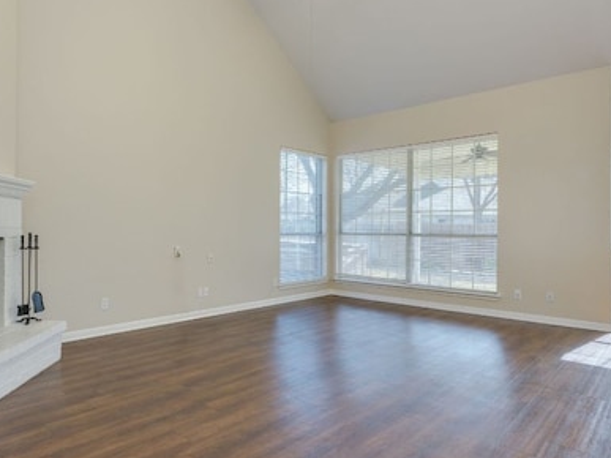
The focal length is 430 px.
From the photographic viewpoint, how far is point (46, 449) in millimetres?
2136

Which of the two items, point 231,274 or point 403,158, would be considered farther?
point 403,158

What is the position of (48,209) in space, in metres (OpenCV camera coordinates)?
(-2.50, -0.19, 3.88)

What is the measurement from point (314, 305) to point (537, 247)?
2.95 meters

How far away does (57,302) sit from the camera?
13.0 feet

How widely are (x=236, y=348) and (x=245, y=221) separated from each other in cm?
226

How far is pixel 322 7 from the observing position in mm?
5791

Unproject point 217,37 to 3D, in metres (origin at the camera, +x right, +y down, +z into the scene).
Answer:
(-1.20, -2.54, 5.63)

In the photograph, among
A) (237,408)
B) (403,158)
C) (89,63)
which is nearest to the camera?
(237,408)

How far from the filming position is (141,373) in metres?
3.34

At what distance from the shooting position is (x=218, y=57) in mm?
5651

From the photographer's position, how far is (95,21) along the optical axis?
13.9ft

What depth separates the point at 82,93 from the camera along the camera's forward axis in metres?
4.13

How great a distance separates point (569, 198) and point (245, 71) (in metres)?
4.38

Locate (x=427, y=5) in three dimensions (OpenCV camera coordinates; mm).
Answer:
(1370, -2614, 5346)

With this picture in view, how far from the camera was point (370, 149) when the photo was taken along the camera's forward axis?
7.24 metres

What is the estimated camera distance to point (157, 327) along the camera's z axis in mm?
4794

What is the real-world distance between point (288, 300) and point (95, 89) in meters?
4.03

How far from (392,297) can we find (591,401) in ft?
12.4

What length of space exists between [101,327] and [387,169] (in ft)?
15.9

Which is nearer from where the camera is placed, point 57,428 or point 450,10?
point 57,428

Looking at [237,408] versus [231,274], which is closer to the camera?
[237,408]

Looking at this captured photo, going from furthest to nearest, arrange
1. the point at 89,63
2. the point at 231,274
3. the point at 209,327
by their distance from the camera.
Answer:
1. the point at 231,274
2. the point at 209,327
3. the point at 89,63
